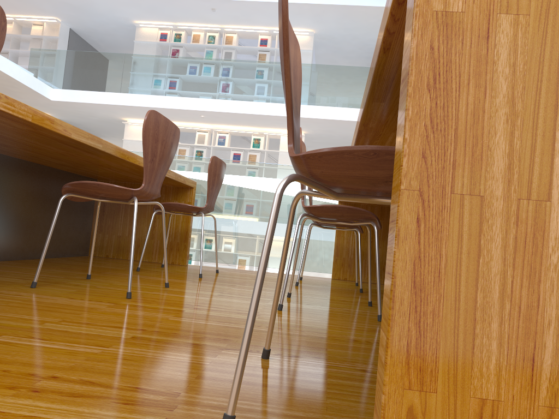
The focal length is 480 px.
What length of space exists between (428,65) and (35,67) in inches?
396

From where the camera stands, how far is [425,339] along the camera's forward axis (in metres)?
0.36

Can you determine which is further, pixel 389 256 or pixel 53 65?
pixel 53 65

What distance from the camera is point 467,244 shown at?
0.37 meters

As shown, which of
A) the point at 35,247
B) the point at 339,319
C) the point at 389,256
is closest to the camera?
the point at 389,256

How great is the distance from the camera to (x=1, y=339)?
3.30 feet

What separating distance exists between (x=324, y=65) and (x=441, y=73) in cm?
841

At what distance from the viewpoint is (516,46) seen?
1.22 feet

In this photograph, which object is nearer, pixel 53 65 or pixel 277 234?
pixel 277 234

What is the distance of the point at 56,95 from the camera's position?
28.7 ft

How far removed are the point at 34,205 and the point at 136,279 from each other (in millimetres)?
957

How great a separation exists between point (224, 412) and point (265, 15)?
9187mm

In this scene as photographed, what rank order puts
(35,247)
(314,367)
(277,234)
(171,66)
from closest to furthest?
(314,367), (35,247), (277,234), (171,66)

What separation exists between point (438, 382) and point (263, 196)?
3226mm

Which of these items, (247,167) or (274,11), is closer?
(247,167)

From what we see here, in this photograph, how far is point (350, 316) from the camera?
5.85 feet

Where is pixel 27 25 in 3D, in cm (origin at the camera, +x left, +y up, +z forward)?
(545, 398, 1048)

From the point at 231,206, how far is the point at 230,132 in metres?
6.37

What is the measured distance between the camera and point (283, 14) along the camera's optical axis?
0.70 meters

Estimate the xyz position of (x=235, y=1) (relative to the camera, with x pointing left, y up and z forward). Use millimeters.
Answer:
(789, 3692, 8581)

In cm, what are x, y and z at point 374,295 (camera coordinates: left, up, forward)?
(-51, -46, 259)

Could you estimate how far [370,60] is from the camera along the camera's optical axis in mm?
10721

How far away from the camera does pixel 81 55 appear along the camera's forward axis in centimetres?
887
